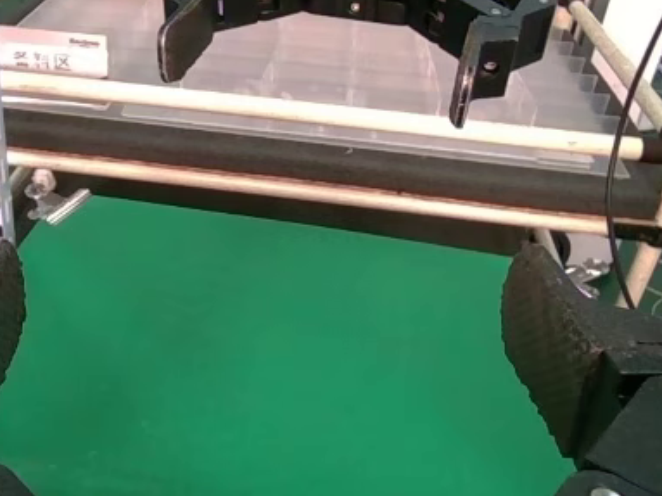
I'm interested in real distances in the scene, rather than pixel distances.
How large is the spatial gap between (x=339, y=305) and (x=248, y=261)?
4.20 inches

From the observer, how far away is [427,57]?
1284 millimetres

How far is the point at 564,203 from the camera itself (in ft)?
3.36

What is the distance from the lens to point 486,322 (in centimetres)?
73.8

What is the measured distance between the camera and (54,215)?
77.2 centimetres

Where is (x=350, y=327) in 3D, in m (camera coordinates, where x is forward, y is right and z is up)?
(0.706, 0.015, -0.073)

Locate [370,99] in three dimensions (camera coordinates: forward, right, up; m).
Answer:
(1.118, 0.055, 0.219)

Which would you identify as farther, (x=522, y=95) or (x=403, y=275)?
(x=522, y=95)

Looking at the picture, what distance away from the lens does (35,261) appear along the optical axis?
0.71 meters

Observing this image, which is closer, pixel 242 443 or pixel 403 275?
pixel 242 443

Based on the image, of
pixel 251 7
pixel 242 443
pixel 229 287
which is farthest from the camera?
pixel 229 287

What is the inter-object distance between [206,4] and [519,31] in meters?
0.12

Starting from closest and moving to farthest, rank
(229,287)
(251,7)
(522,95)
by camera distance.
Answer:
(251,7)
(229,287)
(522,95)

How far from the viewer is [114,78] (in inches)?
42.26

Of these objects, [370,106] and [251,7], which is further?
[370,106]

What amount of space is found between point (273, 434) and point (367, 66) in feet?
2.56

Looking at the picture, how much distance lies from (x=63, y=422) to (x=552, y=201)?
0.70m

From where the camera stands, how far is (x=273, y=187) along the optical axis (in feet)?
3.35

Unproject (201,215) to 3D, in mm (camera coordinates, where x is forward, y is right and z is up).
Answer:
(818, -144, 36)

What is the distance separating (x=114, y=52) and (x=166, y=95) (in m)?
0.24

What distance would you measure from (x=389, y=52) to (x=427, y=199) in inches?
14.68

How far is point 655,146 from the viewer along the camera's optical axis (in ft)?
3.25

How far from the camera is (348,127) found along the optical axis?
985 millimetres
